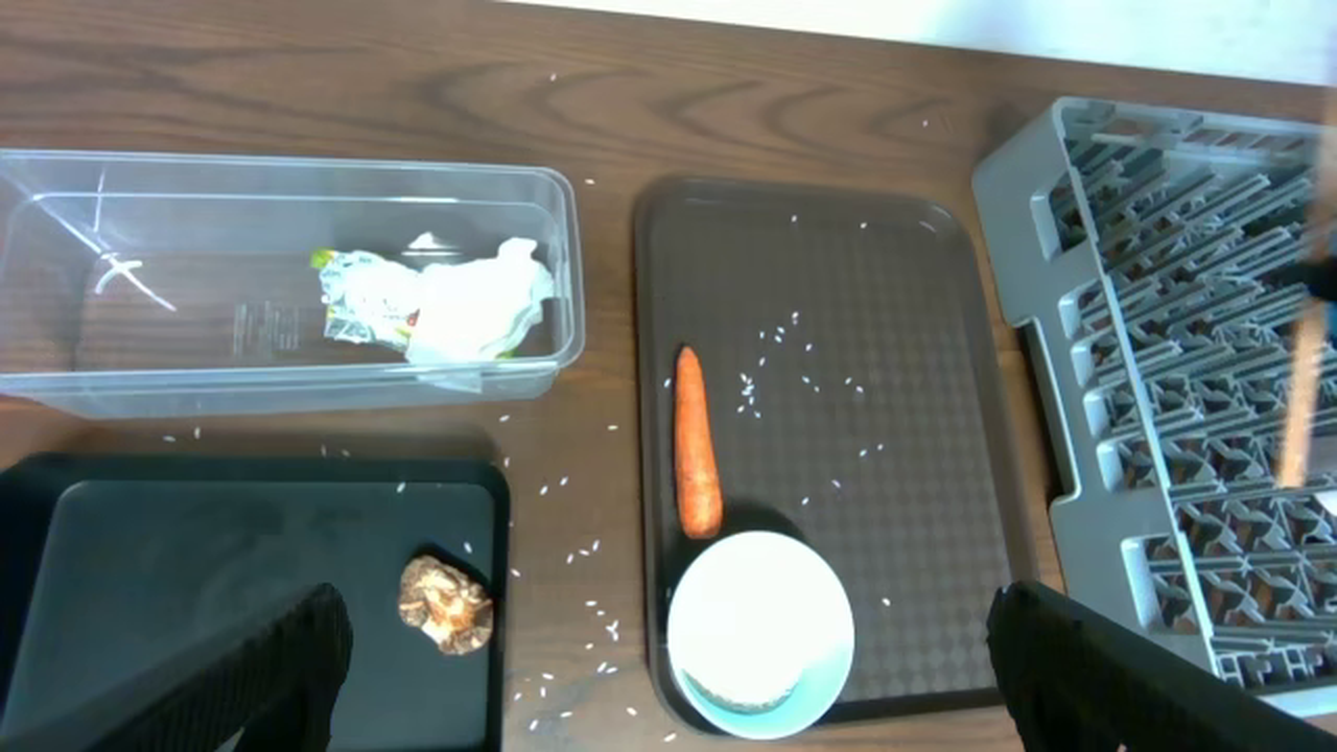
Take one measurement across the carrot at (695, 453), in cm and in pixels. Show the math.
Actual span ≈ 13.6 cm
Endpoints: (687, 347), (702, 536)
Span in the image = √((702 − 687)² + (536 − 347)²) = 190 px
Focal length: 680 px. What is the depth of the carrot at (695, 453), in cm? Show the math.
Depth = focal length × actual span / span in the image = 680 × 13.6 / 190 = 48.7 cm
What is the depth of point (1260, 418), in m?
0.598
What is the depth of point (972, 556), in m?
0.512
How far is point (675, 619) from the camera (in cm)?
40.7
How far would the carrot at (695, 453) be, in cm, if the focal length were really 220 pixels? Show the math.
Depth = focal length × actual span / span in the image = 220 × 13.6 / 190 = 15.7 cm
